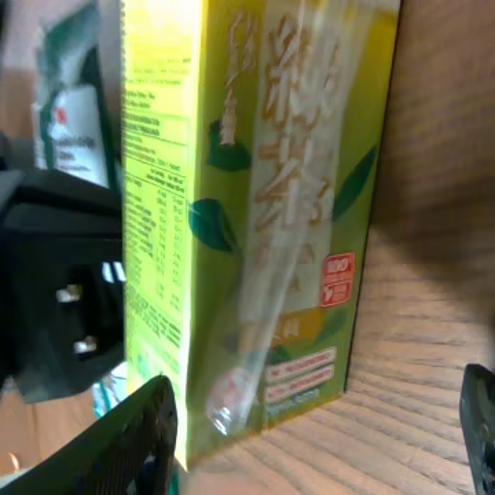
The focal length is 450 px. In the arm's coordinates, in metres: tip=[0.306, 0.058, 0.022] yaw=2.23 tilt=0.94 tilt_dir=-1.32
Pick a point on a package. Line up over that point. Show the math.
Package: at (255, 74)
Where the gripper would land: (412, 370)
Error right in the image ≈ -0.006 m
Error up in the image ≈ 0.069 m
Image right, in the arm's axes = (cos(yaw), sin(yaw)) = (cos(2.23), sin(2.23)) = (-0.612, 0.790)
Image up, in the arm's axes = (-sin(yaw), cos(yaw)) = (-0.790, -0.612)
Move = error right × image right + error up × image up = -0.006 × (-0.612, 0.790) + 0.069 × (-0.790, -0.612) = (-0.051, -0.047) m
Target = tip + move = (0.306, 0.058) + (-0.051, -0.047) = (0.255, 0.011) m
Length of the move = √((-0.051)² + (-0.047)²) = 0.069 m
Lined up before moving (within 0.02 m)? 0.069 ≥ 0.02, so no
